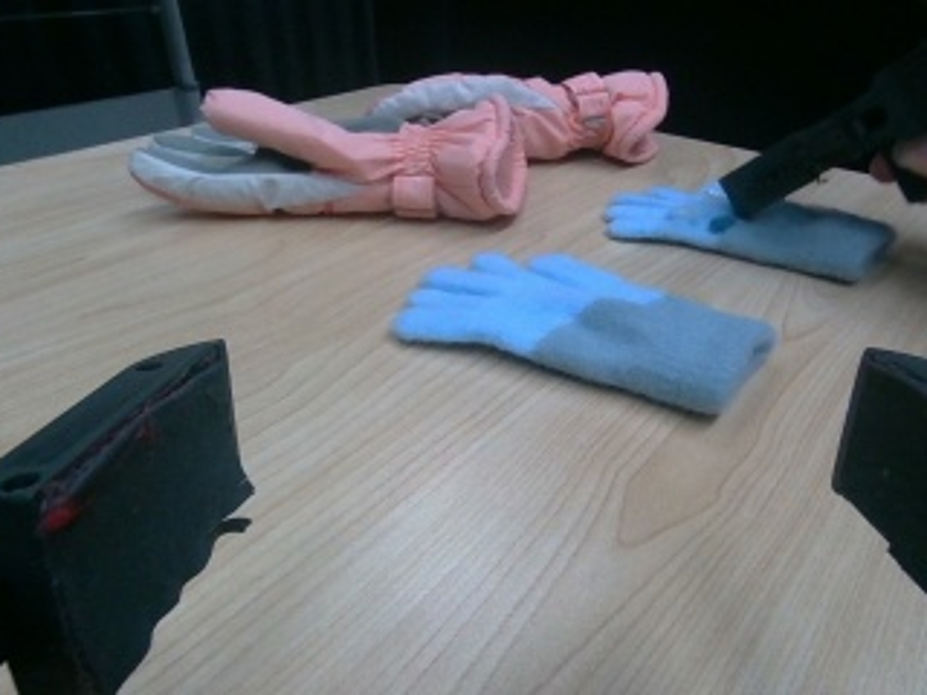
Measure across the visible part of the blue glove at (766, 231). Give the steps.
Actual size ≈ 13.2 cm
Edges: (614, 203), (884, 253)
Size in the image = √((884 − 614)² + (253 − 203)²) = 275 px
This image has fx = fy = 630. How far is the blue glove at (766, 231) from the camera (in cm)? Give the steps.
Distance from the camera = focal length × actual size / size in the image = 630 × 13.2 / 275 = 30.2 cm
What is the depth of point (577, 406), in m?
0.209
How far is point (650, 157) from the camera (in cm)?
43.2
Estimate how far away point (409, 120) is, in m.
0.384
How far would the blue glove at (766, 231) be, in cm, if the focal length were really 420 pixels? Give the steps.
Distance from the camera = focal length × actual size / size in the image = 420 × 13.2 / 275 = 20.2 cm
